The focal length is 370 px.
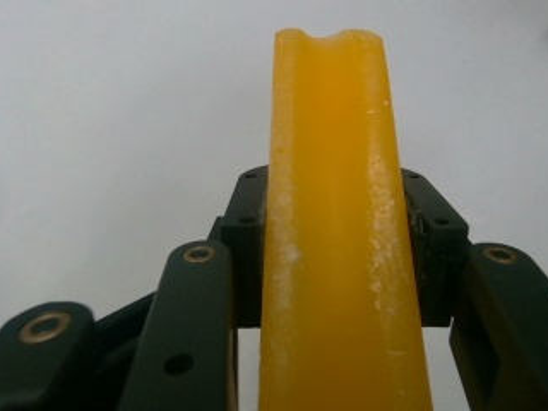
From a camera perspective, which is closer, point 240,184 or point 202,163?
point 240,184

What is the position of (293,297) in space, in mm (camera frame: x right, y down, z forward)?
(4, 19, 76)

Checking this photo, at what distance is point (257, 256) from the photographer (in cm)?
8.5

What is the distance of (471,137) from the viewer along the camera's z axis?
0.213m

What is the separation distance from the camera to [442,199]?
0.293ft

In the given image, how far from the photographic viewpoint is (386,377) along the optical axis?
67 millimetres

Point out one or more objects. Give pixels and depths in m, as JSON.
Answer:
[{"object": "block", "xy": [336, 232], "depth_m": 0.082}]

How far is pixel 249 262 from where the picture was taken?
86 millimetres

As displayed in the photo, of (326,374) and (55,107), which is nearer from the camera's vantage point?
(326,374)

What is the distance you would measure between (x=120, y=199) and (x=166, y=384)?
6.96 inches

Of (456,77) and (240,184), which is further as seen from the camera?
(456,77)

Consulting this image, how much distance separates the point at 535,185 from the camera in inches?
8.01

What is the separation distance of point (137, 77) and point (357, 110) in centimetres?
17.9

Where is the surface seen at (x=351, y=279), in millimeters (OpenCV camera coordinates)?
(16, 16, 76)

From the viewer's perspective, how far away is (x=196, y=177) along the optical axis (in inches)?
8.38

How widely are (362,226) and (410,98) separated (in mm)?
169

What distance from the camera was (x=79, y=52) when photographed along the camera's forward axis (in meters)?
0.241

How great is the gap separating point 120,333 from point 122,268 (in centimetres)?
13.5
